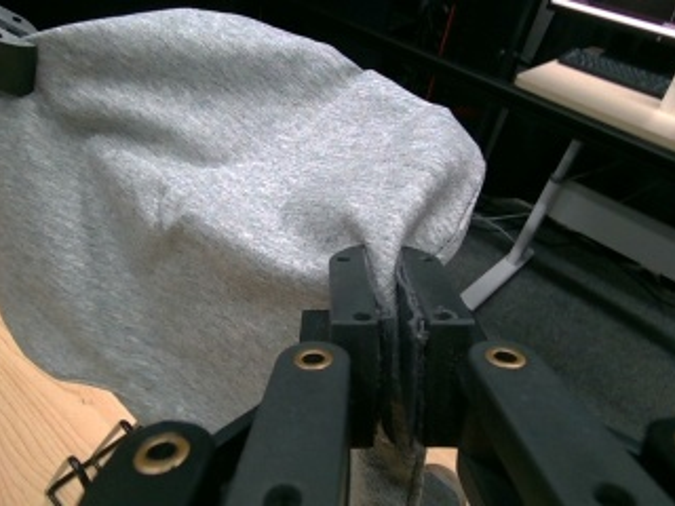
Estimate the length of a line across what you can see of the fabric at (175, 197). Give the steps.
Real size ≈ 19.2 cm
Edge pixels: (6, 319), (355, 68)
Size in the image = √((355 − 6)² + (319 − 68)²) = 430 px
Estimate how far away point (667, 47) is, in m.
1.291
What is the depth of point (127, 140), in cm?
18.2
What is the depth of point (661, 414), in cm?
132.4
